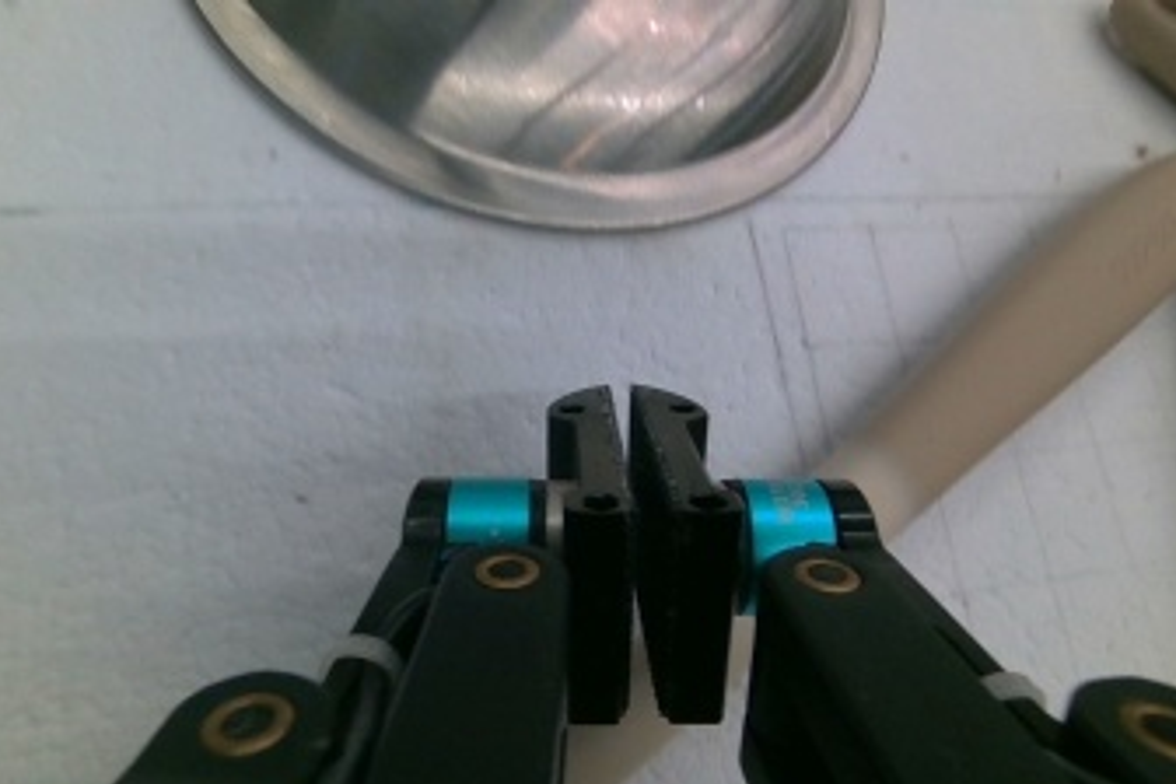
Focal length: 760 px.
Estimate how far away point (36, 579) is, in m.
0.101
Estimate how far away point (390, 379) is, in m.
0.118
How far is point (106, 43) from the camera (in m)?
0.123
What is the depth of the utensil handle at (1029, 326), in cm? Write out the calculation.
Actual span ≈ 2.0 cm
Edges: (997, 291), (1075, 377)
Span in the image = √((1075 − 997)² + (377 − 291)²) = 116 px
Distance = focal length × actual span / span in the image = 760 × 2.0 / 116 = 13.1 cm
